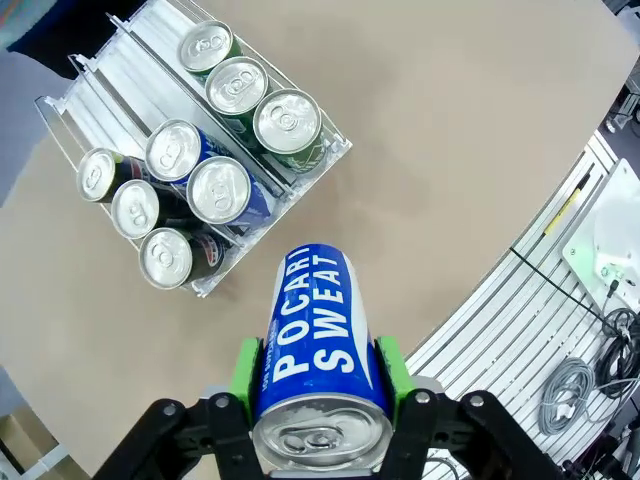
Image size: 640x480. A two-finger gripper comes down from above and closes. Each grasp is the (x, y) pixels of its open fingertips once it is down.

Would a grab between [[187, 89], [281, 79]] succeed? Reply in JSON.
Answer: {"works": true}

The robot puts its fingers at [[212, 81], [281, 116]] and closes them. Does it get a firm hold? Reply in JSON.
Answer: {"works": false, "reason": "too_narrow"}

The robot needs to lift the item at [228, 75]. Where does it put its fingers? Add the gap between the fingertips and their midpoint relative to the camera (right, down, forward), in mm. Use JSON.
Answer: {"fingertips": [[215, 127], [276, 69]], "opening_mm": 74, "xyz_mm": [-65, -126, 290]}

